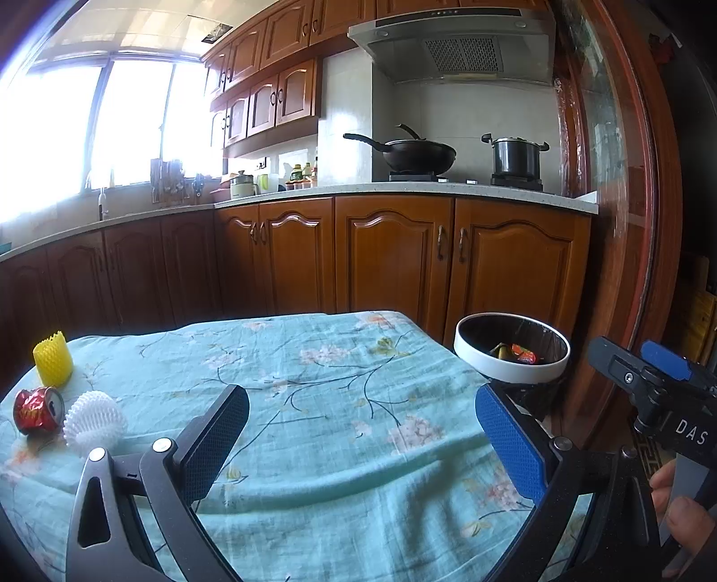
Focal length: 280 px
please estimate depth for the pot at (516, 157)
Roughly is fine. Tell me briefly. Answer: Roughly 80 centimetres.
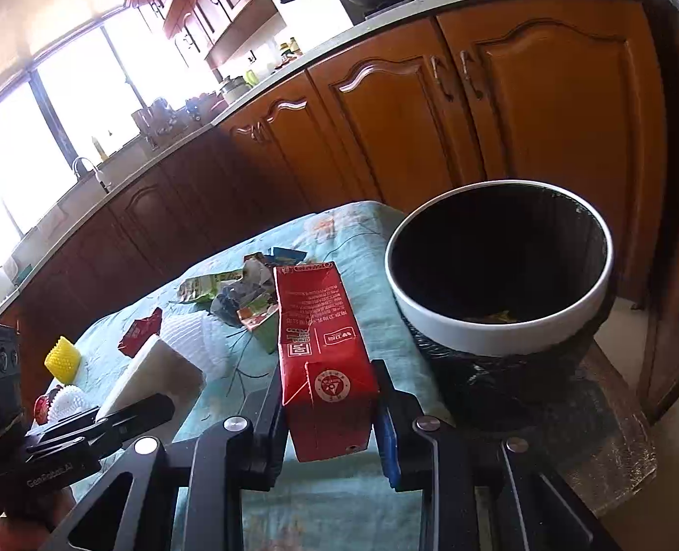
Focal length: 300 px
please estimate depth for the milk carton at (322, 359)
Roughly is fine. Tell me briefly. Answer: Roughly 10 centimetres.
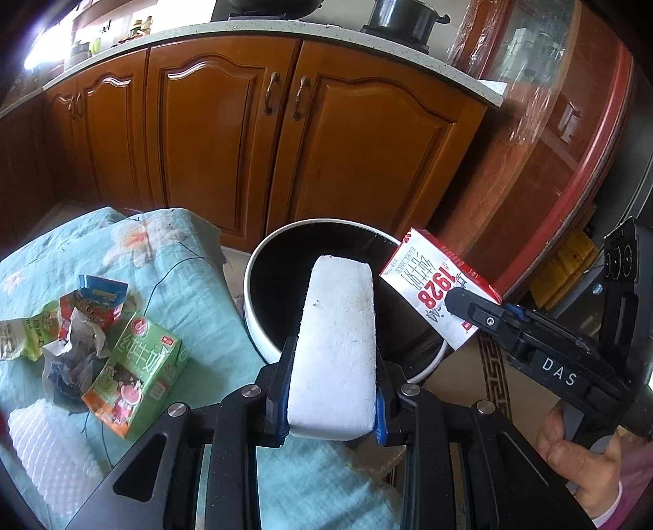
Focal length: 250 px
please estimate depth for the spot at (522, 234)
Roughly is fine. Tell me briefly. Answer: Roughly 48 centimetres.
